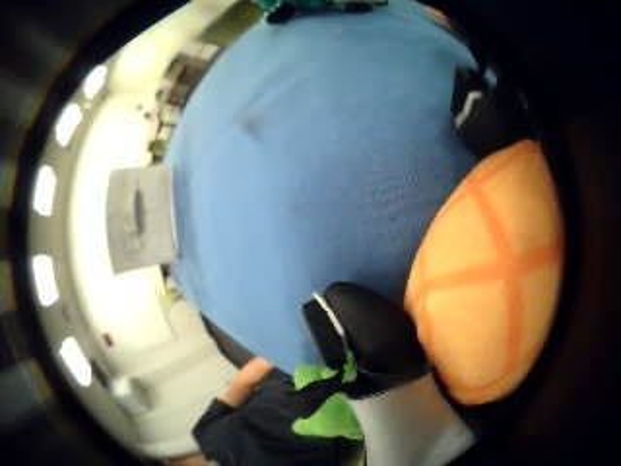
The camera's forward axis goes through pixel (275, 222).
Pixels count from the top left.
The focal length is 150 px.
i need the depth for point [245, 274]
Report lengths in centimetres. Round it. 12
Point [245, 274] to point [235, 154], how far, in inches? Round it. 4
